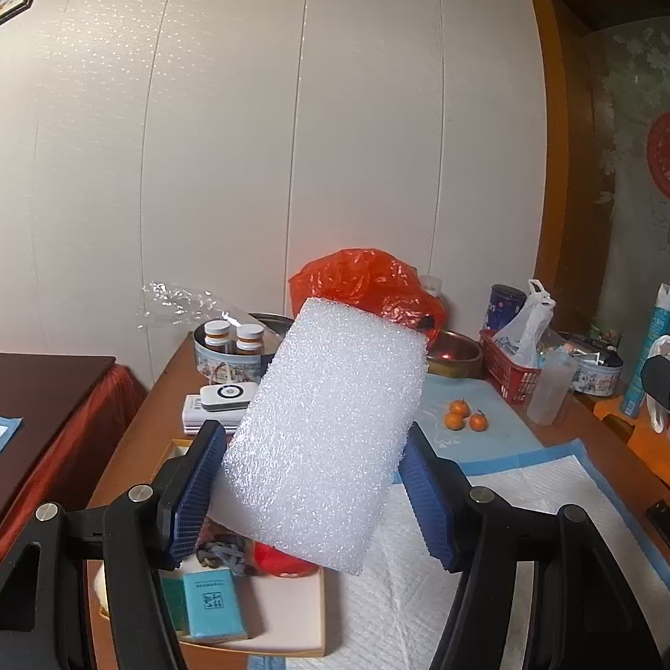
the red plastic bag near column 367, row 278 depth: 25.6 in
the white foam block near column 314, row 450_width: 2.0 in
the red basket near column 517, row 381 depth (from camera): 24.3 in
